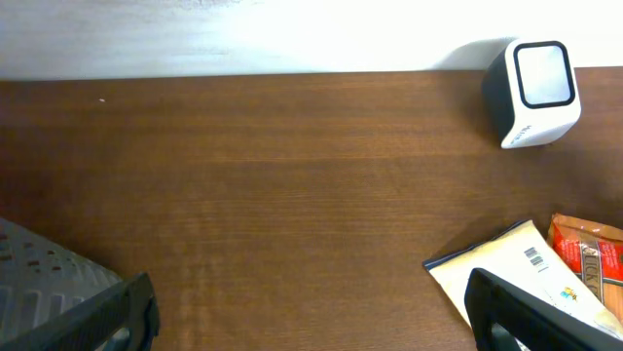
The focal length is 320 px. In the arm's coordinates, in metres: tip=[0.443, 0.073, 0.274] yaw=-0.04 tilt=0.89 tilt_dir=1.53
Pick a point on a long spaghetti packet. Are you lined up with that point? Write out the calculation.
Long spaghetti packet: at (585, 242)
Going straight down, the gripper lands at: (308, 314)
Error right in the image ≈ 0.319 m
Error up in the image ≈ 0.078 m
Image right, in the arm's axes = (cos(yaw), sin(yaw)) = (cos(-0.04), sin(-0.04)) = (0.999, -0.040)
Image up, in the arm's axes = (-sin(yaw), cos(yaw)) = (0.040, 0.999)
Move = error right × image right + error up × image up = 0.319 × (0.999, -0.040) + 0.078 × (0.040, 0.999) = (0.322, 0.065) m
New position = tip + move = (0.443, 0.073) + (0.322, 0.065) = (0.765, 0.138) m
Distance to move = √(0.322² + 0.065²) = 0.328 m
Lined up (within 0.02 m)? 0.328 ≥ 0.02, so no
